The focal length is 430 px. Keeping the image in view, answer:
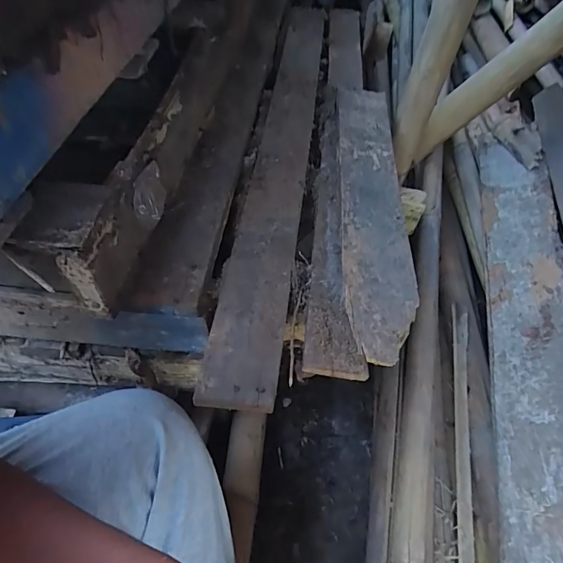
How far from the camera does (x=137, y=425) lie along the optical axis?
0.41 meters

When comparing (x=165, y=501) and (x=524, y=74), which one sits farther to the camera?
(x=524, y=74)

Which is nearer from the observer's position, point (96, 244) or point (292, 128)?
point (96, 244)

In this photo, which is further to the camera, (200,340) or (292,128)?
(292,128)

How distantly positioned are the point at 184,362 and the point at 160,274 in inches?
5.77

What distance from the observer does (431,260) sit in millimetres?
747

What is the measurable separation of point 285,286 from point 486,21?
1.30 meters

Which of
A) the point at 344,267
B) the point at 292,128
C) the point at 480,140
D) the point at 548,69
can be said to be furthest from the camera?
the point at 548,69

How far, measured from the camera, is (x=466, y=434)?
673 mm

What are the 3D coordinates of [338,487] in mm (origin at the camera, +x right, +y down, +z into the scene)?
(108, 393, 819)

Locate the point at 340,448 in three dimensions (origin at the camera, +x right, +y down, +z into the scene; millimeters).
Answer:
(117, 330, 848)

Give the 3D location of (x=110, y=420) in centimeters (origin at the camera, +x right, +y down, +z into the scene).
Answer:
(-16.4, 13.3, 40.9)

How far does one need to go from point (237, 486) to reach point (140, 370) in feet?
0.93

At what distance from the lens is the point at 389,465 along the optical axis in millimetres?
637

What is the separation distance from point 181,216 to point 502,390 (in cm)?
52.0

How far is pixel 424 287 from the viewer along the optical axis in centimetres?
70.3

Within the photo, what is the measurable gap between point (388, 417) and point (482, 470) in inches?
6.25

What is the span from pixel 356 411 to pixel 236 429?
25.1cm

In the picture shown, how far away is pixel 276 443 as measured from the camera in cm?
85.9

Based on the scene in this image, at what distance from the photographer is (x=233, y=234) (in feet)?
1.82

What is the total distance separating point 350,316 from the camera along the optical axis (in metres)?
0.46

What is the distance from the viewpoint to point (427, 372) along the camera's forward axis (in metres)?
0.61

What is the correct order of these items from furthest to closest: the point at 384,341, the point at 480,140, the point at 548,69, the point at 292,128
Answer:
the point at 548,69
the point at 480,140
the point at 292,128
the point at 384,341
